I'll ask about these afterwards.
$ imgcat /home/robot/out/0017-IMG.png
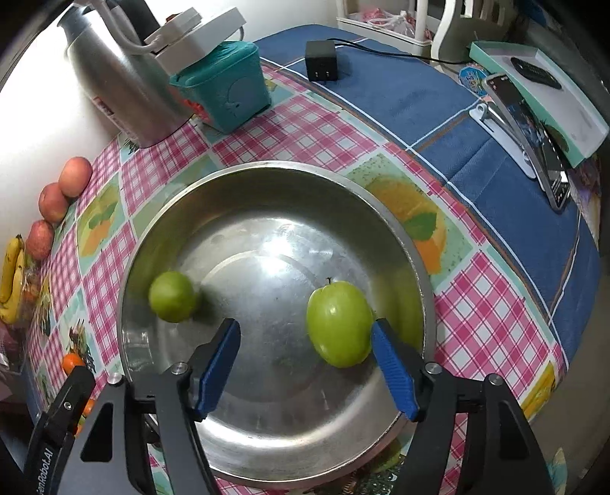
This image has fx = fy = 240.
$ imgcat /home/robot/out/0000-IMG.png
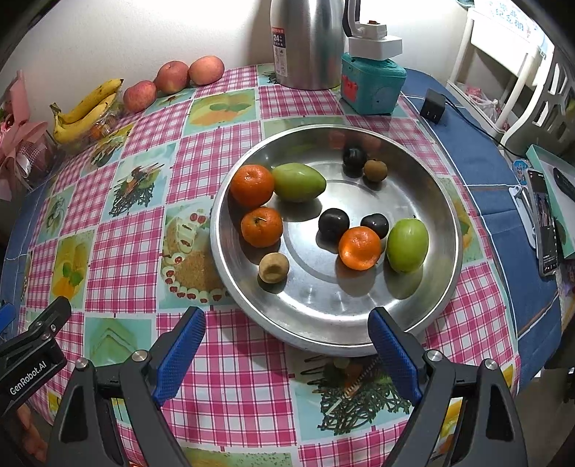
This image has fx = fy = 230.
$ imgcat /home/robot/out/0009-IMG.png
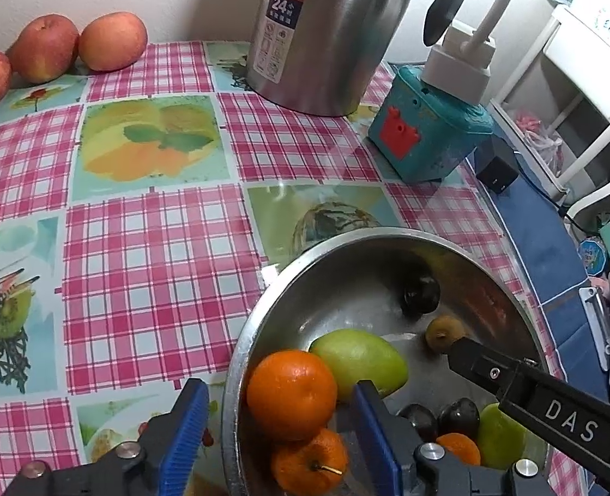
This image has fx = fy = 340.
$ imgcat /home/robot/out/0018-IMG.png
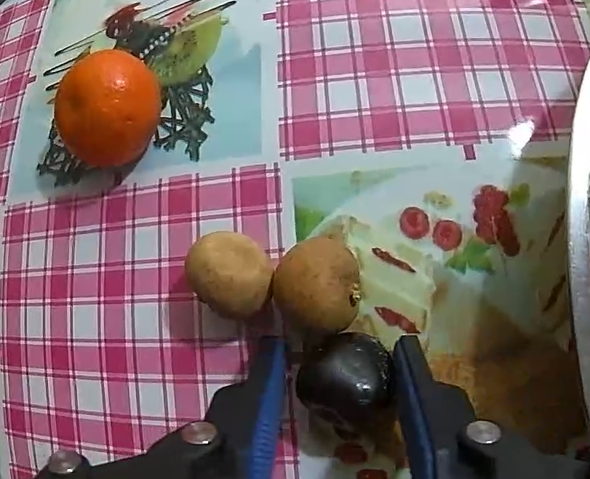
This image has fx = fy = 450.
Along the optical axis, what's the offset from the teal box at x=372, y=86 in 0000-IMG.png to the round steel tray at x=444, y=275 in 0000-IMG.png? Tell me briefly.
Just about -8.2 centimetres.
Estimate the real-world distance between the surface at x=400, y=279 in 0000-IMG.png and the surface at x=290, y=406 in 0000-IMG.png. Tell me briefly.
Approximately 14.4 centimetres.
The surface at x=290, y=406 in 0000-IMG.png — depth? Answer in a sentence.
The depth is 13.7 centimetres.
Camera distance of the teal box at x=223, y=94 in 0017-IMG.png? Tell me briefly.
16.9 centimetres.
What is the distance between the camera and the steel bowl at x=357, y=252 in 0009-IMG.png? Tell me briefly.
19.5 centimetres, roughly.
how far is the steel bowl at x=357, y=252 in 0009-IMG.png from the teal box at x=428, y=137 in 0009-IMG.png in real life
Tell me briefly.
12.5 centimetres
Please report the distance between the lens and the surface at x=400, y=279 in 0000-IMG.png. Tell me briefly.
18.3 centimetres from the camera.
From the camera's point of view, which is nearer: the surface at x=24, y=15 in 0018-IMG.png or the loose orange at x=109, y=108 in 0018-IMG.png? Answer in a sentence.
The loose orange at x=109, y=108 in 0018-IMG.png is nearer.
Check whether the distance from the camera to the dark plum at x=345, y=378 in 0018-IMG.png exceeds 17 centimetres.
nope
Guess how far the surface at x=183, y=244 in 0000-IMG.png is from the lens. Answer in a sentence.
The depth is 21.3 centimetres.
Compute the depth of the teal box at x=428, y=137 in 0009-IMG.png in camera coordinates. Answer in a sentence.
I'd estimate 24.5 centimetres.
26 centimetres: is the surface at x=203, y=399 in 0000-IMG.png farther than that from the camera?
nope
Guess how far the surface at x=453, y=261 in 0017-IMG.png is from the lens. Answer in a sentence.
The surface at x=453, y=261 in 0017-IMG.png sits about 15.1 centimetres away.
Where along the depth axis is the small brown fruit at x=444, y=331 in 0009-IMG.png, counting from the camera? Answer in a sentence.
Its depth is about 19.8 centimetres.
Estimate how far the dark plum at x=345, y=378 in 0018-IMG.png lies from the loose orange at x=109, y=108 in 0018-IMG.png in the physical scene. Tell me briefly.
About 10.5 centimetres apart.
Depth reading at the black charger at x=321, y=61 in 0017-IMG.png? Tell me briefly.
Looks like 19.4 centimetres.
